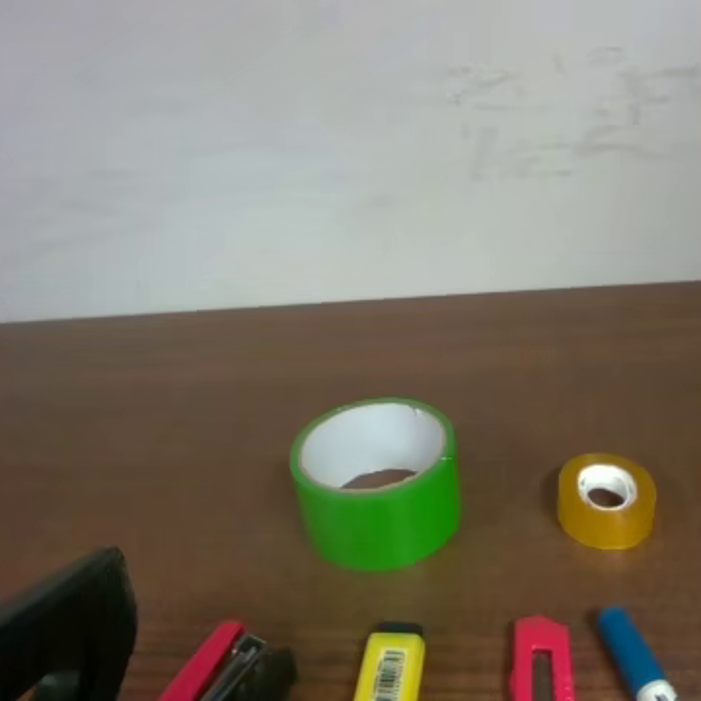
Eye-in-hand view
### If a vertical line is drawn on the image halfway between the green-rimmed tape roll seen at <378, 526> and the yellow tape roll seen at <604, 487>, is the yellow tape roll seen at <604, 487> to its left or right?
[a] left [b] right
b

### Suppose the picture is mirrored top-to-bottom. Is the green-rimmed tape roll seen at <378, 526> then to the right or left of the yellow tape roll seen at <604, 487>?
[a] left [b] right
a

